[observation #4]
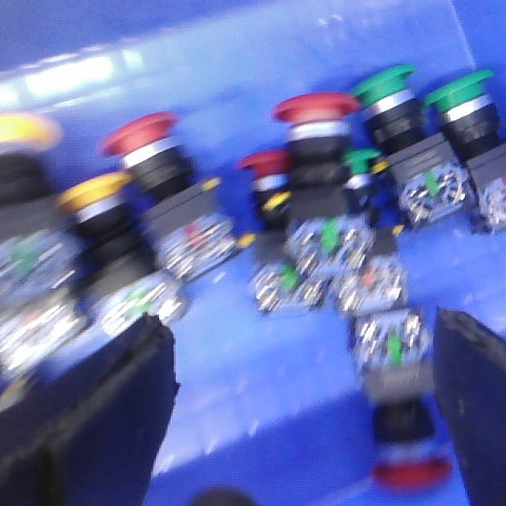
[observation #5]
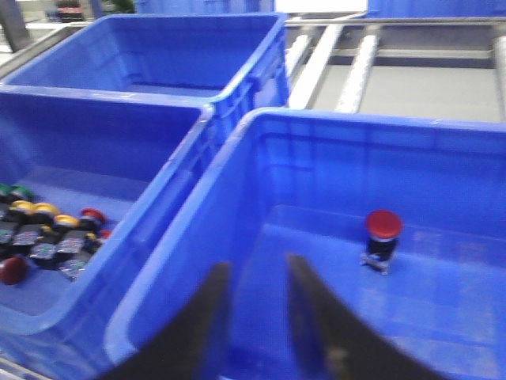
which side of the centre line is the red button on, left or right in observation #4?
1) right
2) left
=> 2
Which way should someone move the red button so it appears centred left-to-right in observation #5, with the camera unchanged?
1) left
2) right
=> 1
